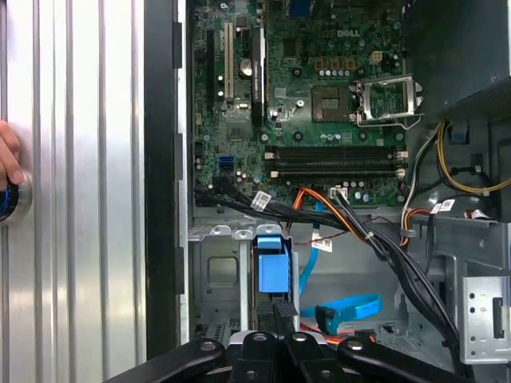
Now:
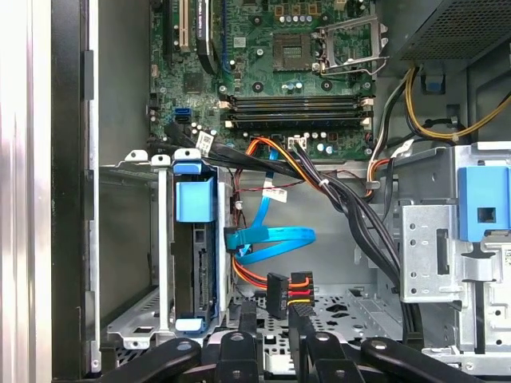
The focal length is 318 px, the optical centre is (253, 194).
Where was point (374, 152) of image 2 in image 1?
[407, 200]
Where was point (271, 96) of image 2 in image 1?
[311, 145]
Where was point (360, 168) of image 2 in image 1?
[392, 213]
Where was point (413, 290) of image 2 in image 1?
[473, 353]
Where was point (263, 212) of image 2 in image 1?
[312, 263]
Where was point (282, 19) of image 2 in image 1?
[321, 73]
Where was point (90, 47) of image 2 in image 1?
[179, 130]
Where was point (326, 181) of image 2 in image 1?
[372, 234]
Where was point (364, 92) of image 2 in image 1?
[398, 143]
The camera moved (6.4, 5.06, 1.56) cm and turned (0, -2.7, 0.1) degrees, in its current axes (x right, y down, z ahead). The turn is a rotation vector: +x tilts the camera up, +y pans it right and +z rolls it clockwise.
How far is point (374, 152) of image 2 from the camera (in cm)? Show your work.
Same point in image 1: (407, 200)
Lens distortion: small
Without the rotation = (407, 200) rotated by (0, 2.7, -0.1) degrees = (426, 200)
Parallax in x = 426 - 374 = 52 px
Pixels from centre = 426 - 253 = 173 px
Depth = (focal length * move right - pixels from centre * move ahead) / parallax = (318 * 6.4 - 173 * 1.56) / 52 = (2035.2 - 269.88) / 52 = 1765.32 / 52 = 33.9 cm
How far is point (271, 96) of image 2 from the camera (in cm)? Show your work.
Same point in image 1: (311, 145)
Lens distortion: small
Without the rotation = (311, 145) rotated by (0, 2.7, -0.1) degrees = (327, 144)
Parallax in x = 327 - 271 = 56 px
Pixels from centre = 327 - 253 = 74 px
Depth = (focal length * move right - pixels from centre * move ahead) / parallax = (318 * 6.4 - 74 * 1.56) / 56 = (2035.2 - 115.44) / 56 = 1919.76 / 56 = 34.3 cm
